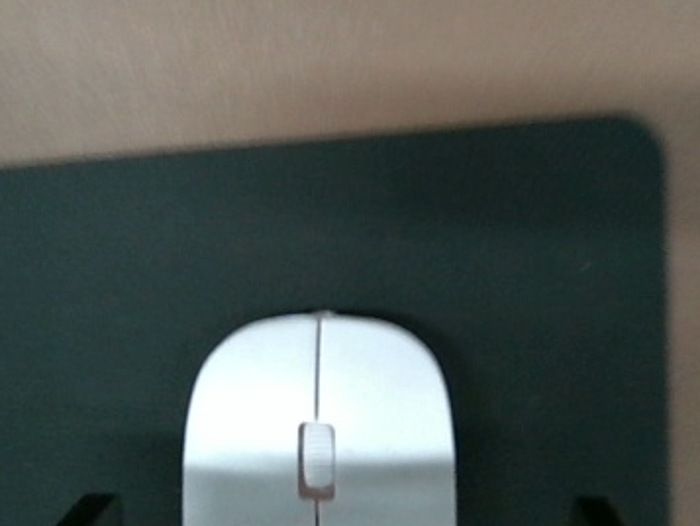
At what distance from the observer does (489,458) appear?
0.176 metres

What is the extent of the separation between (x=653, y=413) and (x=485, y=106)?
0.262 ft

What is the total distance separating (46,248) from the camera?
0.567 ft

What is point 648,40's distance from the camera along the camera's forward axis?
0.512 ft

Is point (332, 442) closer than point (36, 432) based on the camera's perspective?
Yes

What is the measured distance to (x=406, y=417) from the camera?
15.9 cm

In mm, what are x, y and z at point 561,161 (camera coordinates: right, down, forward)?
(46, -22, 161)

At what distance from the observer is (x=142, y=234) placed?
0.171 m

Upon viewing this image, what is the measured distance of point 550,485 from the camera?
176mm

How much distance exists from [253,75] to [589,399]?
104 mm

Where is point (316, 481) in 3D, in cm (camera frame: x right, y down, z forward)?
(-0.7, 4.5, 15.9)

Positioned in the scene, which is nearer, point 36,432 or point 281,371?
point 281,371

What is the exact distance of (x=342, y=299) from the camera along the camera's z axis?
0.171 metres

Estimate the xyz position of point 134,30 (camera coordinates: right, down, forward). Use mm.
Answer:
(-46, -49, 163)

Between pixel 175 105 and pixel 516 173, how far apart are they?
75 millimetres

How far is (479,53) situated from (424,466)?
3.44 inches

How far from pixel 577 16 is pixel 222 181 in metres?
0.083

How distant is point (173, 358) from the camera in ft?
0.578

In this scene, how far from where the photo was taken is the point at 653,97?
0.158m

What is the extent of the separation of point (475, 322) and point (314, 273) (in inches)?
1.48

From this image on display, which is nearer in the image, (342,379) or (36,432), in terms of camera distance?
(342,379)
